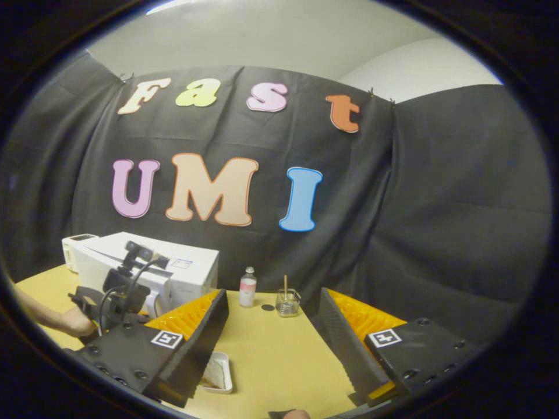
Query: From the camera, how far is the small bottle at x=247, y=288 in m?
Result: ~0.658 meters.
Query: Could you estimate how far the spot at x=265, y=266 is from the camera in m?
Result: ~0.825 meters.
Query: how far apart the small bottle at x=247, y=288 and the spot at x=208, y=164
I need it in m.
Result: ~0.603 meters.
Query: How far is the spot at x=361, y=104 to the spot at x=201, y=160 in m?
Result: ~0.916 meters.
